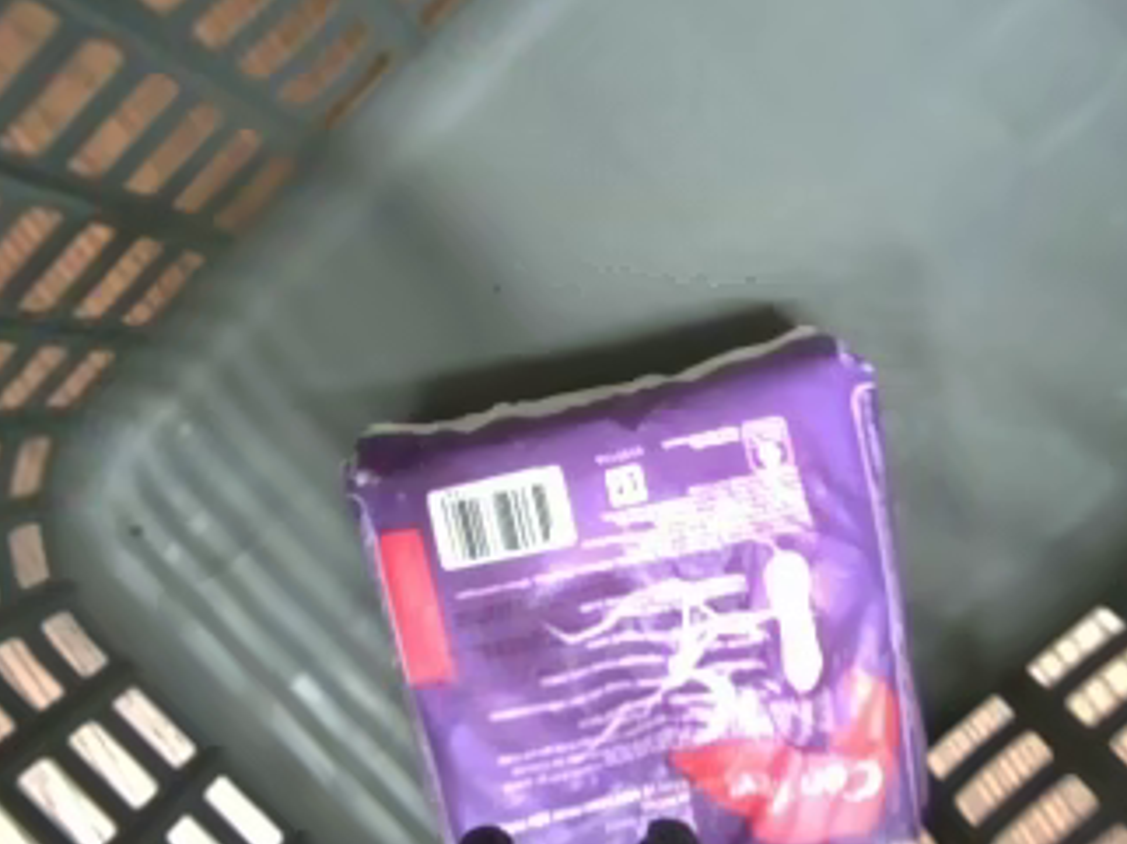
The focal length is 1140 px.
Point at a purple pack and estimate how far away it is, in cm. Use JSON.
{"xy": [624, 534], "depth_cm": 26.2}
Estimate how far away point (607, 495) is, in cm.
26.1
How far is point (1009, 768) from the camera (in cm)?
28.1
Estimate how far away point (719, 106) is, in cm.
31.1
